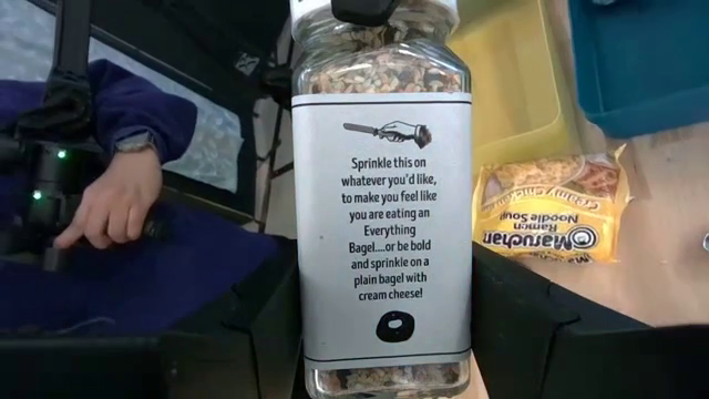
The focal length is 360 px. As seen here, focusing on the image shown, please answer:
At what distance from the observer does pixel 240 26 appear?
2.927 metres

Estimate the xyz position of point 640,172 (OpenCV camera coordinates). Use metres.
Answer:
(0.266, -0.023, 0.330)

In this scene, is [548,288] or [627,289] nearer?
[548,288]

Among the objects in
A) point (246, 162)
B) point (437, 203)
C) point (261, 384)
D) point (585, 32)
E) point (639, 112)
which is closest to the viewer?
point (261, 384)

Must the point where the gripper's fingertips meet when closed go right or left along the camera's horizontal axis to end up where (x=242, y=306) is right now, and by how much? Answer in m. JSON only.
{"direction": "left", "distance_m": 0.031}

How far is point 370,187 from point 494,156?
13.41 inches

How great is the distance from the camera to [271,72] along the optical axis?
0.688m

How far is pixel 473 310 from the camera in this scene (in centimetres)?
9.6

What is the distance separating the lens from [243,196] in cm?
243.7

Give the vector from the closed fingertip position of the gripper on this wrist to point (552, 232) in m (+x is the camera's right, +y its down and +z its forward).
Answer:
(0.168, 0.013, 0.213)

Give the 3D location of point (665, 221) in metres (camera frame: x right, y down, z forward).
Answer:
(0.268, 0.021, 0.306)

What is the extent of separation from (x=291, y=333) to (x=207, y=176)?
2390mm

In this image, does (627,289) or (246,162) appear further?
(246,162)

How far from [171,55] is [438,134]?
3053mm

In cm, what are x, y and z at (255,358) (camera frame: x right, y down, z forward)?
(-1.7, 2.7, 6.1)

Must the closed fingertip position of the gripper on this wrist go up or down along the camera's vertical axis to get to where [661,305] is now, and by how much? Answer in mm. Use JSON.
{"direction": "down", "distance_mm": 69}

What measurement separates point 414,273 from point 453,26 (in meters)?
0.063

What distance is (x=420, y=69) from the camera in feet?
0.270

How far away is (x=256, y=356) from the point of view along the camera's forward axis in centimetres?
6.1

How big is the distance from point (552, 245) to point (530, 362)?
282mm

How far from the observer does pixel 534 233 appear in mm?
332

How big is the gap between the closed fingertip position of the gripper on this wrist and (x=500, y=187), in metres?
0.302

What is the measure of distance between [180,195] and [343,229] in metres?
2.231

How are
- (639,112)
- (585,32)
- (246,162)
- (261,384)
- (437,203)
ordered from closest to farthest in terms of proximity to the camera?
(261,384), (437,203), (639,112), (585,32), (246,162)

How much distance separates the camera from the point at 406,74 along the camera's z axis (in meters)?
0.082

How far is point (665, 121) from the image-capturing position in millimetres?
311
